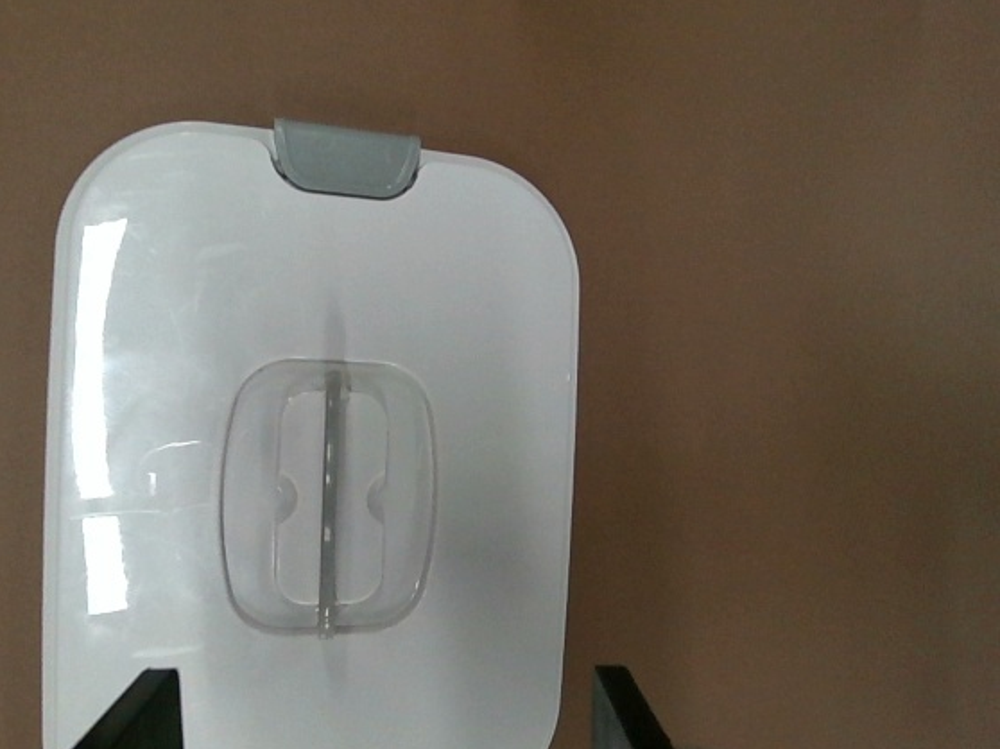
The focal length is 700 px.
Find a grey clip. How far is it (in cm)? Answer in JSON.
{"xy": [325, 160], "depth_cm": 30.4}
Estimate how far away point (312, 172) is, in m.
0.30
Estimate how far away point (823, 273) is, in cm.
38.1
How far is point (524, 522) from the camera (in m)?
0.34
